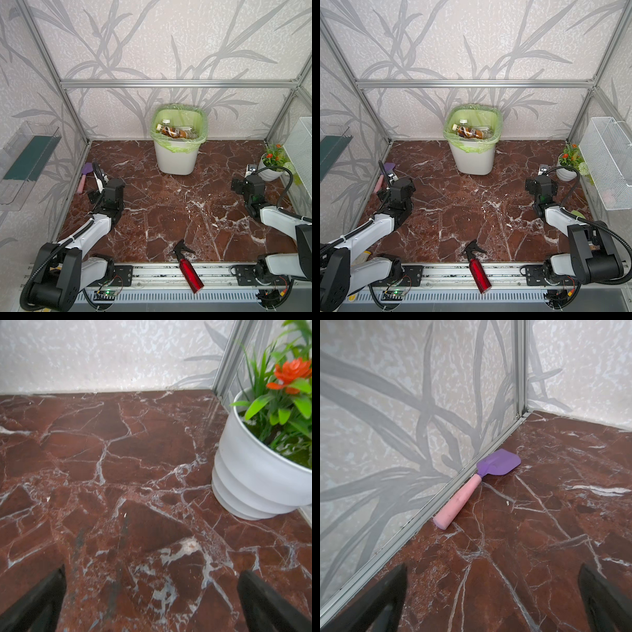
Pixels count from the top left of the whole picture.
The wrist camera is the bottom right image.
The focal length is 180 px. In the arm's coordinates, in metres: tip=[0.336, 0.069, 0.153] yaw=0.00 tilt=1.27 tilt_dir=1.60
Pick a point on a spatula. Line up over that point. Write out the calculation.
Spatula: pixel (477, 482)
Going straight down, the gripper lands at: (504, 625)
Error right in the picture ≈ -0.034 m
Error up in the picture ≈ 0.182 m
Picture right, in the arm's axes = (cos(yaw), sin(yaw)) = (cos(0.00), sin(0.00)) = (1.000, 0.000)
Picture up, in the arm's axes = (-sin(yaw), cos(yaw)) = (0.000, 1.000)
Move = error right × picture right + error up × picture up = -0.034 × (1.000, 0.000) + 0.182 × (0.000, 1.000) = (-0.034, 0.182) m
Target = tip + move = (0.336, 0.069) + (-0.034, 0.182) = (0.302, 0.251) m
Distance to move = √((-0.034)² + 0.182²) = 0.185 m
Already lined up (within 0.02 m)? 0.185 ≥ 0.02, so no
